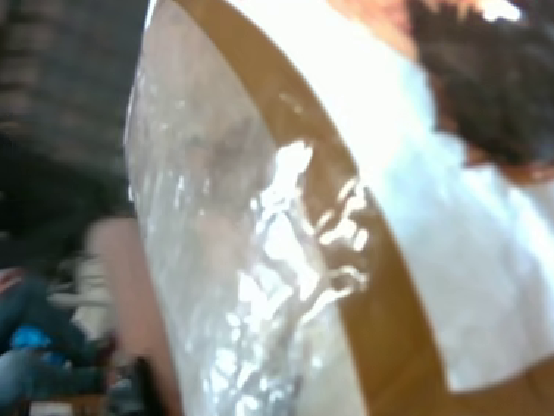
checking depth order, the point at (113, 124) or the point at (134, 319) nearer the camera? Answer: Looks like the point at (113, 124).
Camera-wise, the point at (131, 409) or the point at (30, 53), which is closer? Answer: The point at (30, 53), by the look of it.
what is distance of the point at (125, 94) to the camera Answer: 55.4cm from the camera.
distance camera the point at (68, 113) Answer: I'd say 53.4cm.
Can you estimate how far the point at (113, 124) is from the point at (68, 113)? Answer: They're about 5.0cm apart.
Please give distance of the point at (132, 36) from the point at (30, 53). Answer: Looks like 10.3cm.
